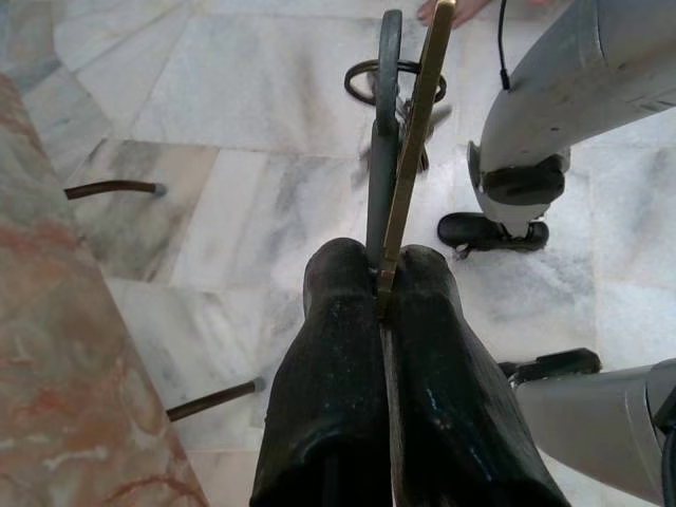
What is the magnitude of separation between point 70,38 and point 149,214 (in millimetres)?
490

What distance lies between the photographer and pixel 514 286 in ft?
2.440

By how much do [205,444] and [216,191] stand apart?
0.493 meters

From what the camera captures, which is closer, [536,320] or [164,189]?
[536,320]

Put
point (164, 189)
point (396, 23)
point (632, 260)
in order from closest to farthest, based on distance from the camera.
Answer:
point (396, 23) → point (632, 260) → point (164, 189)

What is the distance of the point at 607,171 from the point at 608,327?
0.275m

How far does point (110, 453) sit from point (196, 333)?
37.3cm

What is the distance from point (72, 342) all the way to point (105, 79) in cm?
70.8

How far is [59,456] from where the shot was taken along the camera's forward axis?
1.387 feet

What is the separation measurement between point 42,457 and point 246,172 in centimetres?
60.0

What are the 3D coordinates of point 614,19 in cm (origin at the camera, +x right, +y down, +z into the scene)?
(15.2, -13.0, 23.8)

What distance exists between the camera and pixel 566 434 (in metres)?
0.360

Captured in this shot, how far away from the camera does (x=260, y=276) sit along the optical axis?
837 mm

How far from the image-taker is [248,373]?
81.0cm

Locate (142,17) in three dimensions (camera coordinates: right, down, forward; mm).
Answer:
(-459, -541, 979)

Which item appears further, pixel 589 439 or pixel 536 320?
pixel 536 320

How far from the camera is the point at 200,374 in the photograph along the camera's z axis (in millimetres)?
826

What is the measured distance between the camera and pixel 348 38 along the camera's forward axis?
2.936ft

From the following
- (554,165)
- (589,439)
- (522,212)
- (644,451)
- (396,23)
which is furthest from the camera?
(522,212)

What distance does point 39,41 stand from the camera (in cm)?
100.9

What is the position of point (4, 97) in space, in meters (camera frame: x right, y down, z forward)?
(-0.538, -0.248, 0.683)

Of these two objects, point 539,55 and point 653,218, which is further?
point 653,218

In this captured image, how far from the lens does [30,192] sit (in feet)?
1.975
